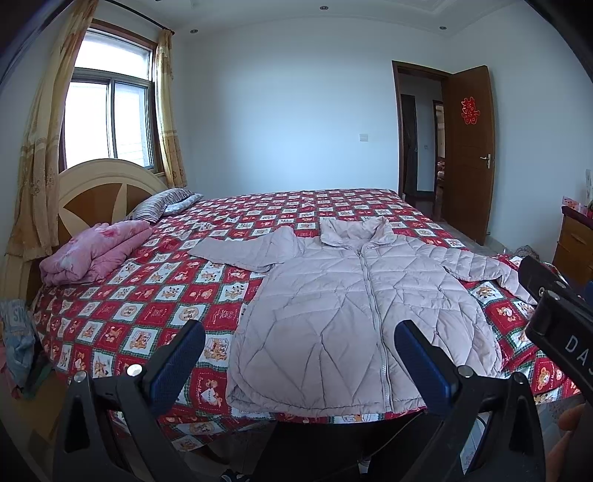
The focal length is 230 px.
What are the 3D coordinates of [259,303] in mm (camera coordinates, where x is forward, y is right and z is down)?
(424, -73, 90)

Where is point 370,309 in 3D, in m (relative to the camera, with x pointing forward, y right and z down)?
(0.369, 0.121, 0.091)

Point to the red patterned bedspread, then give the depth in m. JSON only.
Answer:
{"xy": [148, 296], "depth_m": 0.505}

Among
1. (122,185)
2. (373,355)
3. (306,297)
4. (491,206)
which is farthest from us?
(491,206)

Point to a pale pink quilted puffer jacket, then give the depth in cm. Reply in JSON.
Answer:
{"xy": [352, 315], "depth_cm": 36.0}

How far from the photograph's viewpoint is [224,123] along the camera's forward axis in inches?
84.16

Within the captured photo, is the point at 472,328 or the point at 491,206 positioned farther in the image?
the point at 491,206

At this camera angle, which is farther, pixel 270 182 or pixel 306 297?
pixel 270 182

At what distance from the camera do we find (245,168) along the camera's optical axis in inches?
93.27

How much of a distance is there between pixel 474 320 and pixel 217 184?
2628mm

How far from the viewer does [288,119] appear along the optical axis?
215.3 centimetres

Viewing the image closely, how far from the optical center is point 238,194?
2.48 meters

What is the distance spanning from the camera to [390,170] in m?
2.39

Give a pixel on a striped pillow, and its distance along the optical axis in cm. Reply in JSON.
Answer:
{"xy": [159, 207], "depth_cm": 130.3}

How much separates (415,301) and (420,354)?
332 millimetres

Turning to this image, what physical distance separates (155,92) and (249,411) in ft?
8.19

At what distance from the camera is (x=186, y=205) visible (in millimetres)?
1465

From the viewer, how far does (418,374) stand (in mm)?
78

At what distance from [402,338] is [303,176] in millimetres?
2491

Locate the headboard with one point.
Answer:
[96,193]

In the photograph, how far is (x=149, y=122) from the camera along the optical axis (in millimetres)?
1568

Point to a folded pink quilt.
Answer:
(92, 252)
